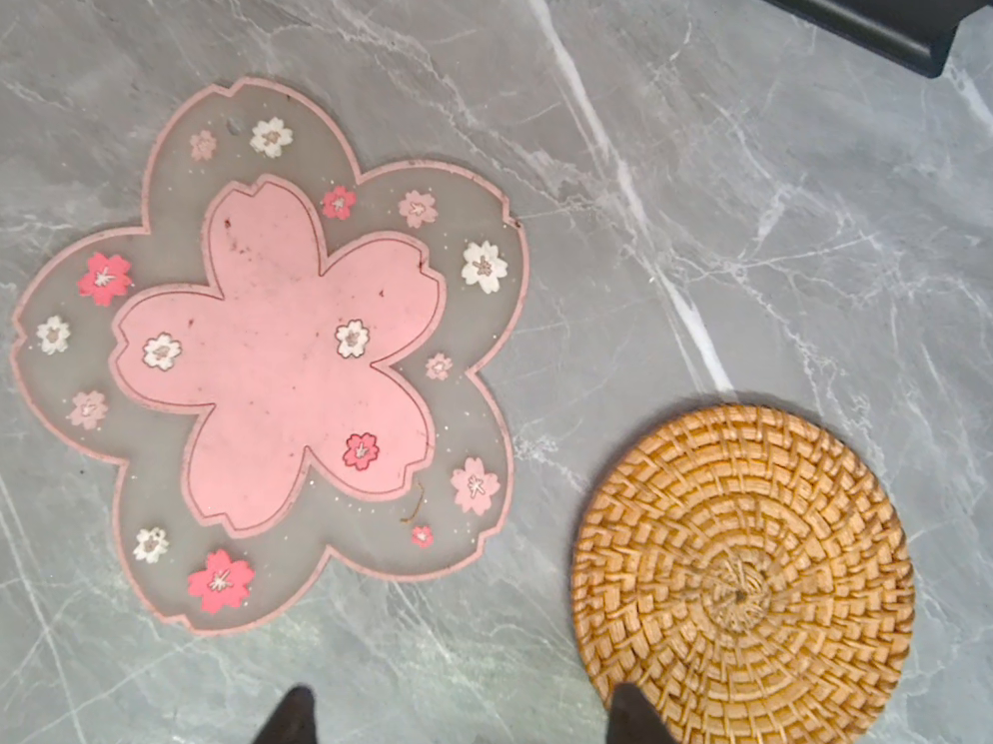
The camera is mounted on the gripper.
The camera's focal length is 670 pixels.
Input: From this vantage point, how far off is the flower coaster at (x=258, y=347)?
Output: From the lens, the flower coaster at (x=258, y=347) is about 20 centimeters away.
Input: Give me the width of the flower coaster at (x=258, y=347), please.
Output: The flower coaster at (x=258, y=347) is approximately 14 centimeters in width.
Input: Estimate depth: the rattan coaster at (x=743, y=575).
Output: The estimated depth of the rattan coaster at (x=743, y=575) from the camera is 21 centimeters.
